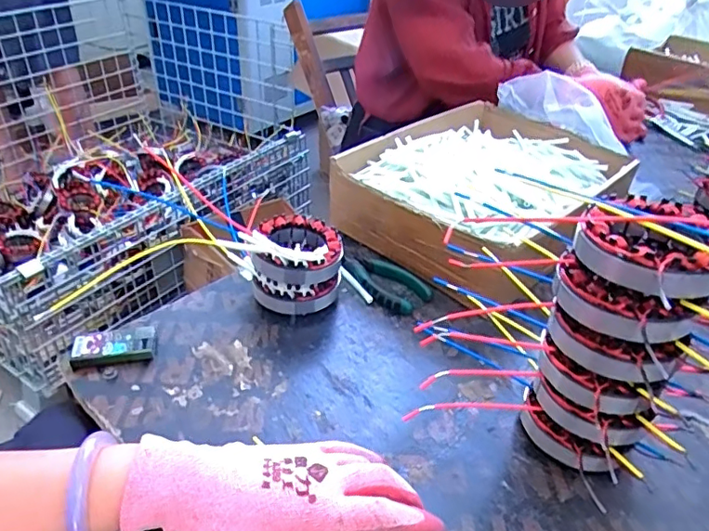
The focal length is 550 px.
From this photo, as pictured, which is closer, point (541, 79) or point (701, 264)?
point (701, 264)

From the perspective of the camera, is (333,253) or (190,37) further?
(190,37)

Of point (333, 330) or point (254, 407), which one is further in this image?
point (333, 330)

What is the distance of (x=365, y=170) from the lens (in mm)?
640

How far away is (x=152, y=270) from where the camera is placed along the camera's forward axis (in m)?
1.140

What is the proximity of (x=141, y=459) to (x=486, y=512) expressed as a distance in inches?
9.32

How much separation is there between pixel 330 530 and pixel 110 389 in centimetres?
24.8

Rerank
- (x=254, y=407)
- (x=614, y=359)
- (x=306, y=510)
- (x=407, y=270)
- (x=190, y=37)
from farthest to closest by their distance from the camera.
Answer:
1. (x=190, y=37)
2. (x=407, y=270)
3. (x=254, y=407)
4. (x=614, y=359)
5. (x=306, y=510)

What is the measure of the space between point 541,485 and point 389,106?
76.9 cm

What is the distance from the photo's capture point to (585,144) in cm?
72.9

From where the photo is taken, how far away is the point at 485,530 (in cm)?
37.6

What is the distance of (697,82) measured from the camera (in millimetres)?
846

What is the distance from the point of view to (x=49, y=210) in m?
1.234

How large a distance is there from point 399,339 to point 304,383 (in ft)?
0.342

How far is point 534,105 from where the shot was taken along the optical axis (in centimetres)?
78.6

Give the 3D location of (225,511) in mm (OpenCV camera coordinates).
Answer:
(-68, 130, 291)

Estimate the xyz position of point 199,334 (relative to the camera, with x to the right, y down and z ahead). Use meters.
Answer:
(-0.145, 0.065, 0.516)

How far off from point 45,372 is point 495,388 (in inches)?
35.98

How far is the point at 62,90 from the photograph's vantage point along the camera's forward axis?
153.0 centimetres

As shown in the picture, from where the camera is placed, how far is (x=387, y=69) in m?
1.008

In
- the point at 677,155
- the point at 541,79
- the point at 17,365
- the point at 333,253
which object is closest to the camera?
the point at 333,253

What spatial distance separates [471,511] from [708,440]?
8.60 inches

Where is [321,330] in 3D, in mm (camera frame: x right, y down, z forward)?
(-31, 63, 528)
